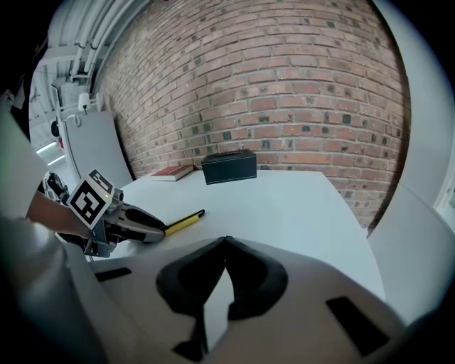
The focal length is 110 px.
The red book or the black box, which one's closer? black box
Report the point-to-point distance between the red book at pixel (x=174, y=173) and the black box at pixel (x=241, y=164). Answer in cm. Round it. 36
